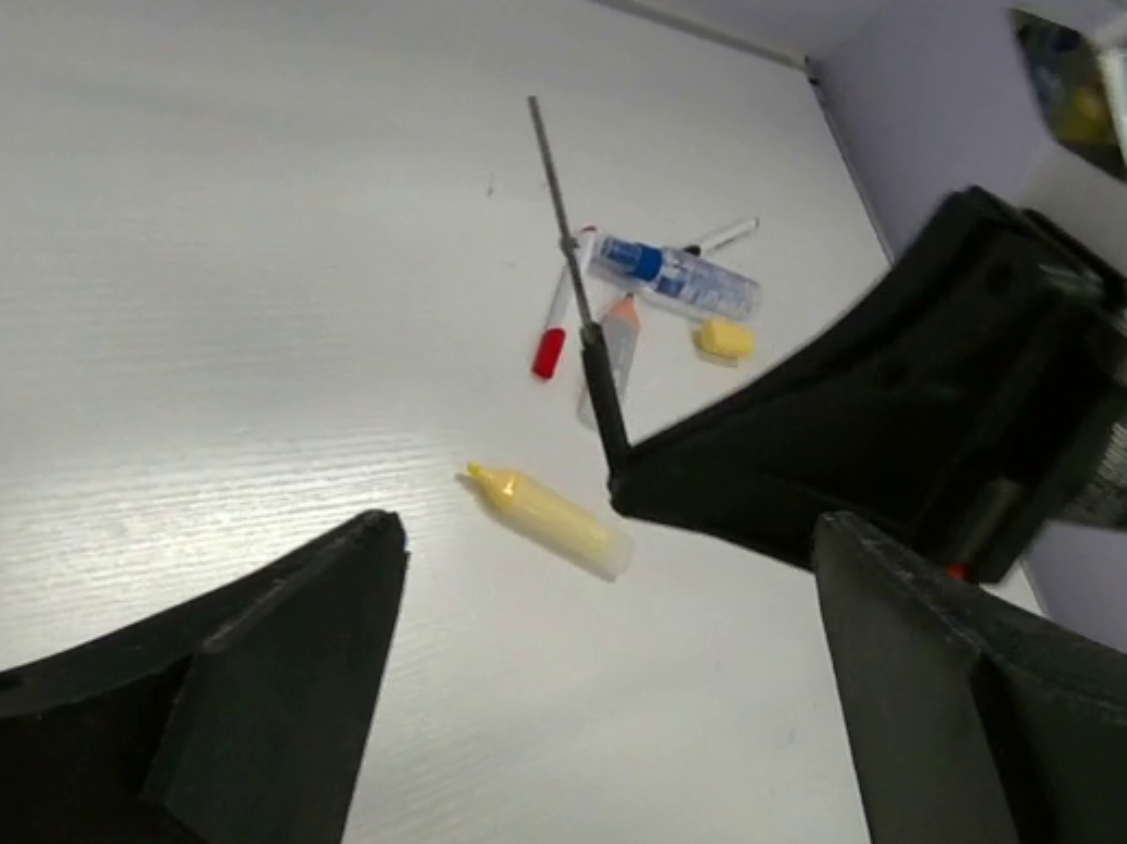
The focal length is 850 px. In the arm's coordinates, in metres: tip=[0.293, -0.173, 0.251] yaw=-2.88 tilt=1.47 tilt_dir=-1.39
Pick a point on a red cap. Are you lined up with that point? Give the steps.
Red cap: at (549, 351)
Where the gripper would land if lowered vertically: (227, 748)
Error right in the picture ≈ 0.116 m
Error up in the picture ≈ 0.226 m
Picture right, in the arm's axes = (cos(yaw), sin(yaw)) = (cos(-2.88), sin(-2.88)) = (-0.966, -0.259)
Picture up, in the arm's axes = (-sin(yaw), cos(yaw)) = (0.259, -0.966)
Move = error right * picture right + error up * picture up = 0.116 * (-0.966, -0.259) + 0.226 * (0.259, -0.966) = (-0.054, -0.248) m
Target = tip + move = (0.293, -0.173) + (-0.054, -0.248) = (0.239, -0.421) m
Distance to move = sqrt((-0.054)^2 + (-0.248)^2) = 0.254 m
Lined up (within 0.02 m)? 0.254 >= 0.02, so no
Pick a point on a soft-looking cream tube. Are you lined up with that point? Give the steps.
Soft-looking cream tube: at (549, 518)
Where the gripper would land if lowered vertically: (227, 748)
Error right in the picture ≈ 0.125 m
Error up in the picture ≈ 0.126 m
Picture right, in the arm's axes = (cos(yaw), sin(yaw)) = (cos(-2.88), sin(-2.88)) = (-0.966, -0.259)
Picture up, in the arm's axes = (-sin(yaw), cos(yaw)) = (0.259, -0.966)
Move = error right * picture right + error up * picture up = 0.125 * (-0.966, -0.259) + 0.126 * (0.259, -0.966) = (-0.088, -0.154) m
Target = tip + move = (0.293, -0.173) + (-0.088, -0.154) = (0.205, -0.327) m
Distance to move = sqrt((-0.088)^2 + (-0.154)^2) = 0.177 m
Lined up (within 0.02 m)? 0.177 >= 0.02, so no
